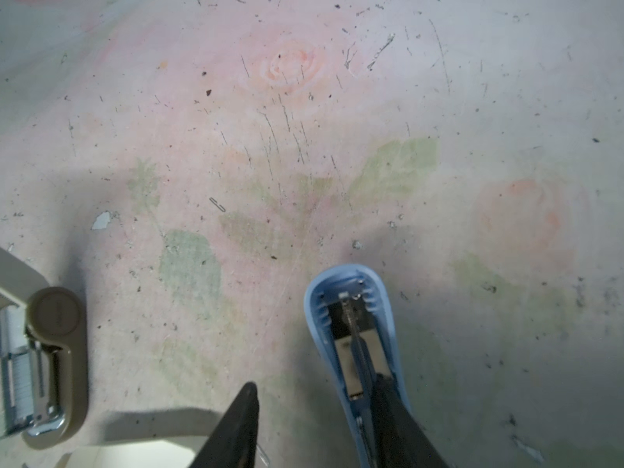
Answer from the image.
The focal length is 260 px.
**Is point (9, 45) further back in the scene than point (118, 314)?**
yes

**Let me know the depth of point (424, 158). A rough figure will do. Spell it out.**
fourteen centimetres

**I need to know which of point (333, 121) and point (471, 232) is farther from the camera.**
point (333, 121)

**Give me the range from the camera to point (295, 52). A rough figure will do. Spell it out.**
seventeen centimetres

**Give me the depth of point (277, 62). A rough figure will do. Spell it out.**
seventeen centimetres

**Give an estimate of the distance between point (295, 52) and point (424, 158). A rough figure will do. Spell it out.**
ten centimetres

